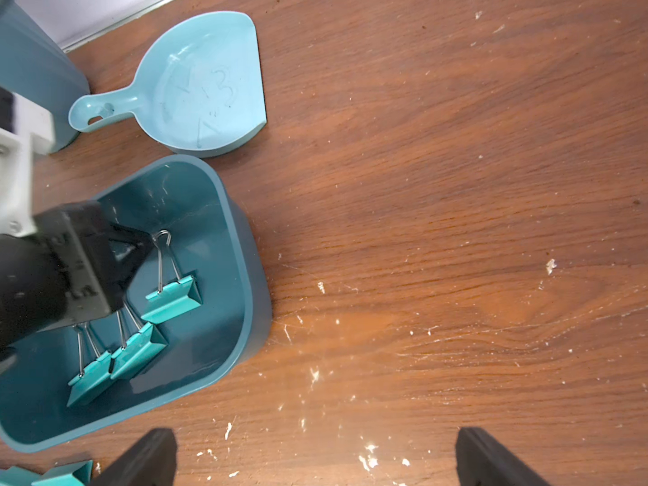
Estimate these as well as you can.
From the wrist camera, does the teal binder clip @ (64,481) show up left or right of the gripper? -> left
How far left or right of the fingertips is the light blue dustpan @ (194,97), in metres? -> left 0.114 metres
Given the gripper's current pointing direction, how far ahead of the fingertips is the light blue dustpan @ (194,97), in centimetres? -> 30.7 centimetres
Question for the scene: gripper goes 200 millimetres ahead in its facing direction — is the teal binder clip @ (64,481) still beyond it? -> no
